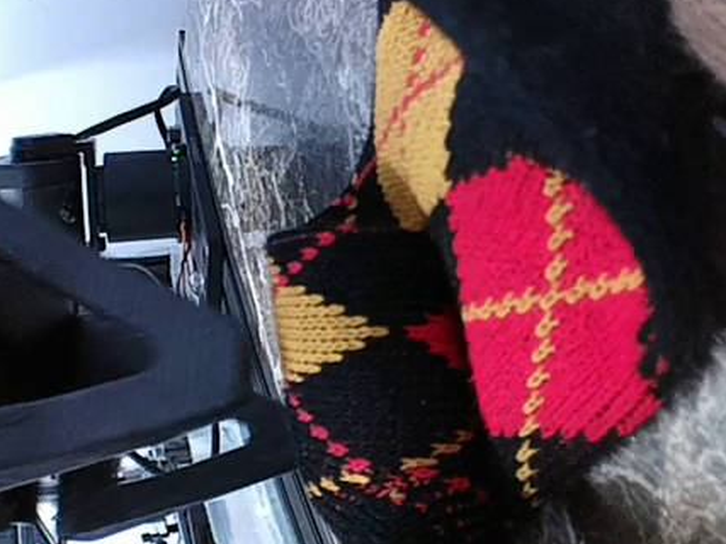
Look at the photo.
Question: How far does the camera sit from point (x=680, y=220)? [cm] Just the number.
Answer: 5.5

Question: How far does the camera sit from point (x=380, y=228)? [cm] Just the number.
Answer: 8.5

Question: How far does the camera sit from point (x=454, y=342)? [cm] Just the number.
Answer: 8.0

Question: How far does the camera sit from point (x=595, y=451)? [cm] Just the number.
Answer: 6.4

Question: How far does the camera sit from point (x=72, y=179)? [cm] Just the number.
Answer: 33.8

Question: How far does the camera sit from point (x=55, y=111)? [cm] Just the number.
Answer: 55.5

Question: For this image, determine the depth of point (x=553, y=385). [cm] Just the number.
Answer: 6.4

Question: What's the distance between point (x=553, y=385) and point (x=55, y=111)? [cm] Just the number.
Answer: 63.4

